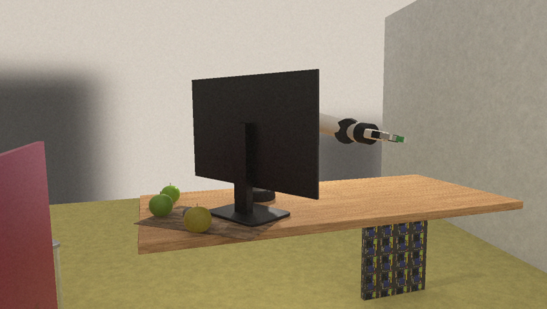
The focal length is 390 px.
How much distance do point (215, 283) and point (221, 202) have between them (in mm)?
1649

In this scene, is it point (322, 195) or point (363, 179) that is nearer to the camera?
point (322, 195)

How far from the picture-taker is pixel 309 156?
3.307 feet

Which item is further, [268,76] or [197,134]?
[197,134]

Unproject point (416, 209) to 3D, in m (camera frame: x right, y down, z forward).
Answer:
(0.452, 0.174, 1.247)

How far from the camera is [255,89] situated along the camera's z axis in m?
1.12

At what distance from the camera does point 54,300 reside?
140.8 cm

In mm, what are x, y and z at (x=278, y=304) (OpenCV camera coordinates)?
(31, 955, 2512)

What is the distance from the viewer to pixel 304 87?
3.277ft

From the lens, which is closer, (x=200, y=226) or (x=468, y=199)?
(x=200, y=226)

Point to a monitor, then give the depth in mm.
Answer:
(258, 138), 1133 mm

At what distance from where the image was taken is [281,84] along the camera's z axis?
3.447ft

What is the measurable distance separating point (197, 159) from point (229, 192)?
0.748ft

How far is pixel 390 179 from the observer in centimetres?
173.5

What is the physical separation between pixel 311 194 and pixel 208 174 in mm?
439

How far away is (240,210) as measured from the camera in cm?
117.9

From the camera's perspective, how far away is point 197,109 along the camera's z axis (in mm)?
1322

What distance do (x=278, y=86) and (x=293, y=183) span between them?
262 mm
